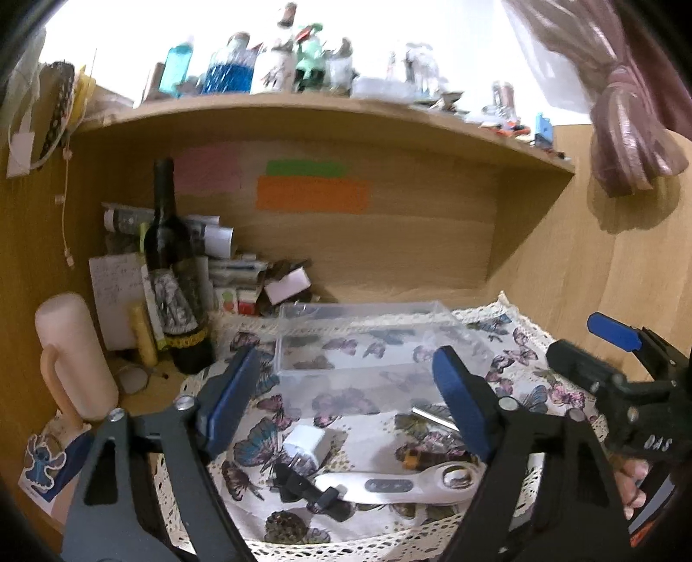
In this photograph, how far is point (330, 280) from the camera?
51.9 cm

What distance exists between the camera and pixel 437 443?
23.7 cm

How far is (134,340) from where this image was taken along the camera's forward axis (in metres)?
0.304

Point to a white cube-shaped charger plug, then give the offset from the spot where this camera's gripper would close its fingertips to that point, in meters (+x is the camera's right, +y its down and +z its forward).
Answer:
(305, 443), offset (-0.036, 0.112, 0.073)

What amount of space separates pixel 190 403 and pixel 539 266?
557mm

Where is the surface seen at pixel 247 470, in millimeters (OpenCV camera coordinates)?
(-93, 182, 191)

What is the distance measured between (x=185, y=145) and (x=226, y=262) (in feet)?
0.790

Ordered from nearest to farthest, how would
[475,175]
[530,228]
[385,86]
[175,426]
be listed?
[175,426]
[385,86]
[530,228]
[475,175]

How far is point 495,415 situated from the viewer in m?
0.066

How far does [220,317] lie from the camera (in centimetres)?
36.5

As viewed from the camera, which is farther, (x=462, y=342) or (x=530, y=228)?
(x=530, y=228)

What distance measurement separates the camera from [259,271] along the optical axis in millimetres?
379

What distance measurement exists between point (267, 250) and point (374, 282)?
220 mm

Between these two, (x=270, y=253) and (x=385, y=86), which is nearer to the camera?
(x=385, y=86)

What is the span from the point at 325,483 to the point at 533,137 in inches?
23.11

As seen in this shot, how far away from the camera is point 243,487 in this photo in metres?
0.170

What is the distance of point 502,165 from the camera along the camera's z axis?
1.435ft

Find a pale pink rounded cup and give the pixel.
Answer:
(73, 359)

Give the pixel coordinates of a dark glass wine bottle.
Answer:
(172, 276)

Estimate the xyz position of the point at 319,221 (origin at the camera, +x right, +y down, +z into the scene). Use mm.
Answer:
(-47, -104, 476)
